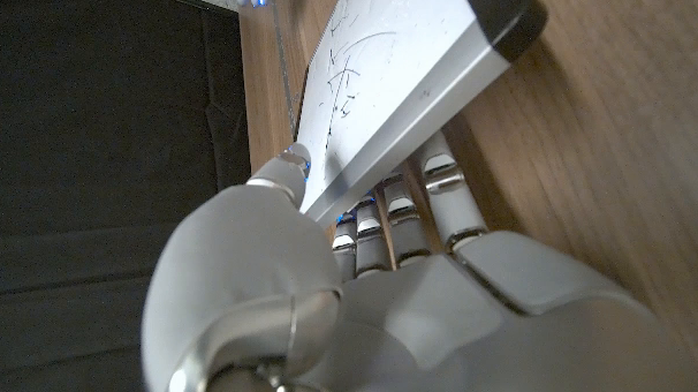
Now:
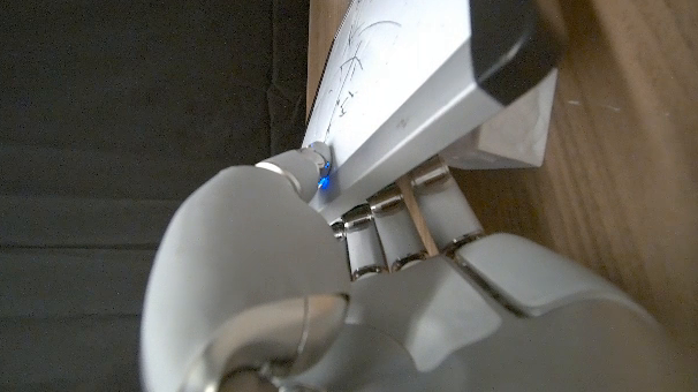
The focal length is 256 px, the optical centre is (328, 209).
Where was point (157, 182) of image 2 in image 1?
[92, 210]
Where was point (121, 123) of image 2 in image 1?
[42, 152]
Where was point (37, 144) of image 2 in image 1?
out of view
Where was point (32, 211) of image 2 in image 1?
out of view
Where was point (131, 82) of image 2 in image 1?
[51, 108]
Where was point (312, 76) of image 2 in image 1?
[251, 93]
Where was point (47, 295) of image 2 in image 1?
out of view
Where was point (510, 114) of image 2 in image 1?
hidden
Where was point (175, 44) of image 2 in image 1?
[100, 67]
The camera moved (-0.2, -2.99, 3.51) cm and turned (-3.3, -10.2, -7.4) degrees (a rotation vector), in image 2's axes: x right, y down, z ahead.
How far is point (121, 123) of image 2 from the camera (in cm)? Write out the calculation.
Same point in image 1: (42, 152)
Lens distortion: small, but non-square pixels can throw off triangulation
Depth: about 51.2 cm
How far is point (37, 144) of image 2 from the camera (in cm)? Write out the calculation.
Same point in image 1: out of view, so can't triangulate
Depth: about 45.3 cm
